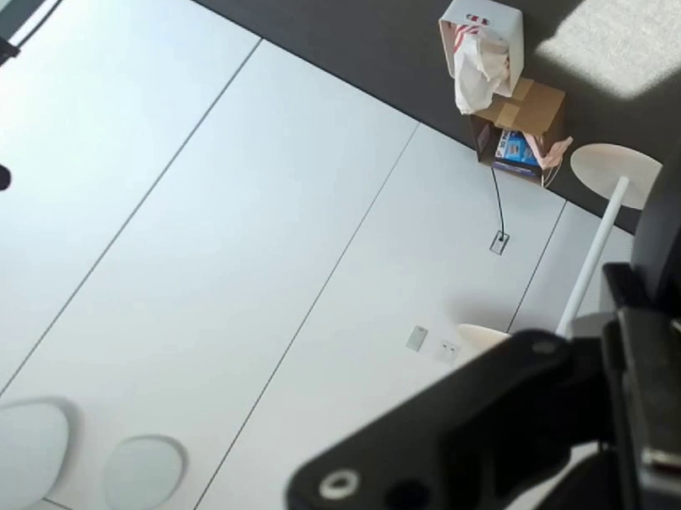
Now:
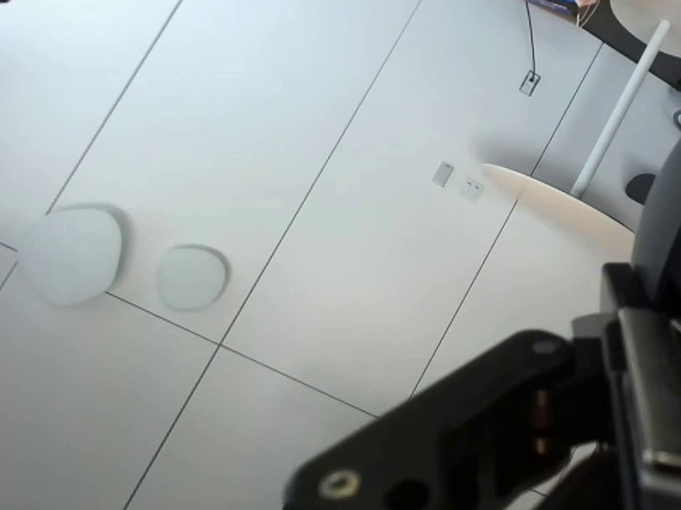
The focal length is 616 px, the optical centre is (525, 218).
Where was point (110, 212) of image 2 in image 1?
[58, 405]
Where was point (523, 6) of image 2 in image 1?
[489, 172]
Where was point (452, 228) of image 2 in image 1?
hidden
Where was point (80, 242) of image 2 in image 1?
[20, 443]
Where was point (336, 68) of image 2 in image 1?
[308, 240]
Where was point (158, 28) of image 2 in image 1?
[129, 212]
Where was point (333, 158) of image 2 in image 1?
[303, 330]
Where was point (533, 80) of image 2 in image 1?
[503, 240]
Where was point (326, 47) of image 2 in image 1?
[298, 220]
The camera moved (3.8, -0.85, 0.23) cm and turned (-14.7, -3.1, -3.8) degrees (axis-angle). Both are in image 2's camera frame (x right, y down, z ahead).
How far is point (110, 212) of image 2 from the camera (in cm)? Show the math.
Match in image 1: (58, 405)
Lens distortion: small
Corrected for the turn = (58, 405) rotated by (14.7, 3.1, 3.8) degrees = (118, 210)
Parallax in x = 118 - 110 = 8 px, too small to triangulate
Depth by eye: about 283.1 cm
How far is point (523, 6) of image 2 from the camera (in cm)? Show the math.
Match in image 1: (489, 172)
Lens distortion: small
Corrected for the turn = (489, 172) rotated by (14.7, 3.1, 3.8) degrees = (530, 5)
Parallax in x = 530 - 523 = 7 px, too small to triangulate
Depth by eye: about 343.4 cm
